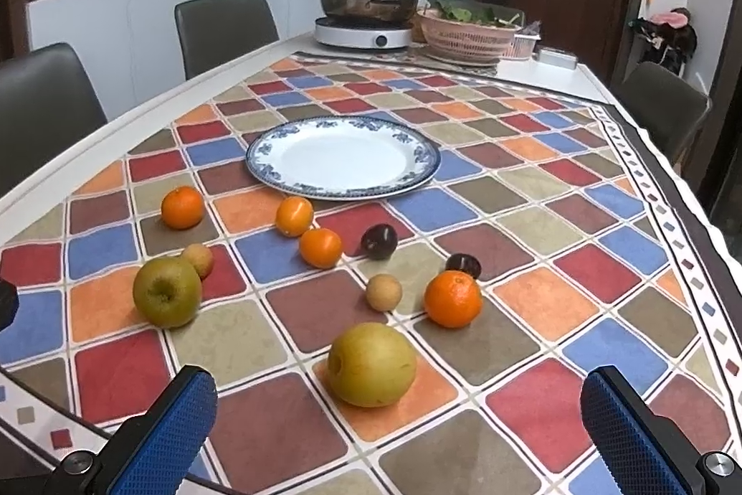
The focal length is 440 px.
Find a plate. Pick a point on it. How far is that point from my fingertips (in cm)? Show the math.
Where the fingertips would meet: at (403, 359), depth: about 12.9 cm
Plate: at (319, 156), depth: about 50.3 cm
Forward = object depth - fingertip depth = 50.3 - 12.9 = 37.4 cm
Right of the fingertips: about -9.4 cm
Down from the fingertips: about -13.1 cm
Distance = sqrt(forward^2 + right^2 + down^2) = sqrt(37.4^2 + (-9.4)^2 + (-13.1)^2) = 40.7 cm
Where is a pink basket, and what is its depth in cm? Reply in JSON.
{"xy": [482, 42], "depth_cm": 90.9}
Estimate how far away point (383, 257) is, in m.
0.35
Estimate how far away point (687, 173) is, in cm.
184.1
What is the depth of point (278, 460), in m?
0.21
